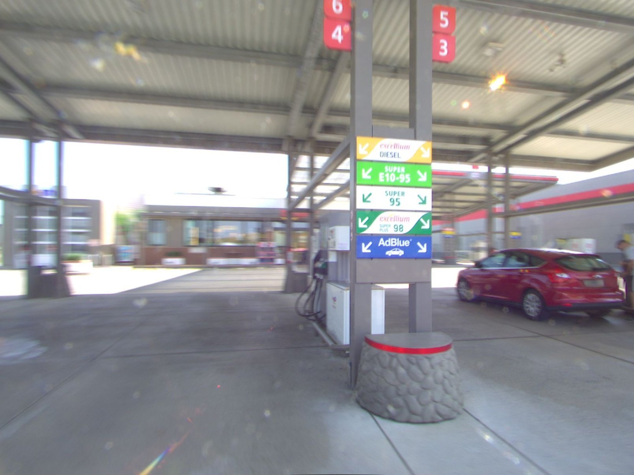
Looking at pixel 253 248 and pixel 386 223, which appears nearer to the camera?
pixel 386 223

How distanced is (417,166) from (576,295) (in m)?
5.14

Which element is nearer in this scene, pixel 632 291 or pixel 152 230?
pixel 632 291

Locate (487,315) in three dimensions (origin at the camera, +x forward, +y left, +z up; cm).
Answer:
(844, -380, -167)

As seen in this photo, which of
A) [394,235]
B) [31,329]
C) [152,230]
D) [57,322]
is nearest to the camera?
[394,235]

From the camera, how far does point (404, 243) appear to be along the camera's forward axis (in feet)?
13.7

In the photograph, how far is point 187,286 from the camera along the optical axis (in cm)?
1399

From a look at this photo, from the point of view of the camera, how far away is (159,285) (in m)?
14.2

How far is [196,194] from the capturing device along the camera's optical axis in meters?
25.6

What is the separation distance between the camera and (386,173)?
4158mm

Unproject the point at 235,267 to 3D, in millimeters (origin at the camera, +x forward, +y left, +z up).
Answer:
(23497, 4863, -1733)

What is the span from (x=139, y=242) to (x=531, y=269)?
2309cm

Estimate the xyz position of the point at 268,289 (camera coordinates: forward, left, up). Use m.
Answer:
(12.91, 1.58, -1.67)

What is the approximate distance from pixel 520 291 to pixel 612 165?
1047 centimetres

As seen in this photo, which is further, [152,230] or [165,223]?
[152,230]

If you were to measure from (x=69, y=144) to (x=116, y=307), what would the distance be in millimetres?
5073

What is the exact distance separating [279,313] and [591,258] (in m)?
6.68

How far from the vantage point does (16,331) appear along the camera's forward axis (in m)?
6.85

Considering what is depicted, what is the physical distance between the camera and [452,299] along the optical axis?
11.0 meters

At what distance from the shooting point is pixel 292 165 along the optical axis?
1211cm

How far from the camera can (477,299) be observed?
10.8 metres

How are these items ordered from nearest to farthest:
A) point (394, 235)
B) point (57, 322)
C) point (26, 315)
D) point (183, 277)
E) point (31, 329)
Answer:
point (394, 235) < point (31, 329) < point (57, 322) < point (26, 315) < point (183, 277)

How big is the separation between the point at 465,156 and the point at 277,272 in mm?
10777
